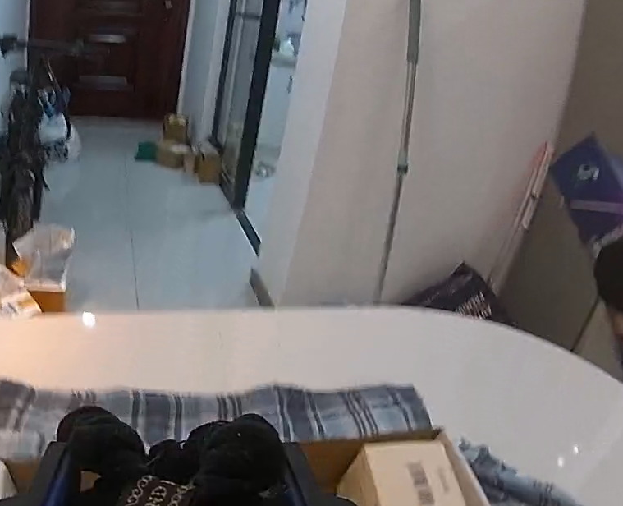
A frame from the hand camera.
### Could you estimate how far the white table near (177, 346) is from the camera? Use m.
0.366 m

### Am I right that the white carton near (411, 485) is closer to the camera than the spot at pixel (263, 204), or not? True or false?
true

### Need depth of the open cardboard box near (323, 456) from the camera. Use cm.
24.6 cm

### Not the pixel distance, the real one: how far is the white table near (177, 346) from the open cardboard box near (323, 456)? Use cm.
16.6 cm

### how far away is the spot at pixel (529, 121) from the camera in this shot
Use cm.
164.9 cm

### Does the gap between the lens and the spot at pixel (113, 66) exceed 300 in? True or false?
false

